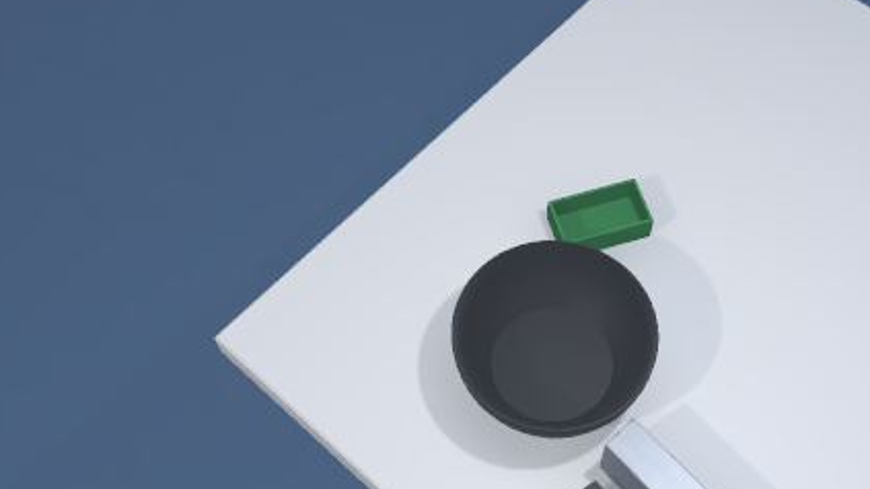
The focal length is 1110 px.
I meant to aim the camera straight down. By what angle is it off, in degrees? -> 29°
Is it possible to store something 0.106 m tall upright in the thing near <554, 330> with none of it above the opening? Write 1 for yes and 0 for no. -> 0
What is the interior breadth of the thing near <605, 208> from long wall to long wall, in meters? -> 0.036 m
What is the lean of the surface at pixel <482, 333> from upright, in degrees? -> 39°
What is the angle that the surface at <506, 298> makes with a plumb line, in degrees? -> 37°
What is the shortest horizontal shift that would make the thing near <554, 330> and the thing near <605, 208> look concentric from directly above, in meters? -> 0.124 m
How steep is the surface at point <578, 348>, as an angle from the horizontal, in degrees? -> 0°
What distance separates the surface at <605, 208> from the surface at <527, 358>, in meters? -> 0.145 m
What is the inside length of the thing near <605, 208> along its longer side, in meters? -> 0.068 m
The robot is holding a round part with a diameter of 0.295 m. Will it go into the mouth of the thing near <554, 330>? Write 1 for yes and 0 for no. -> 0
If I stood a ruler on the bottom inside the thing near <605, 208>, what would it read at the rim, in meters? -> 0.023 m
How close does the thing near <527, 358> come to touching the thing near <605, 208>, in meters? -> 0.023 m
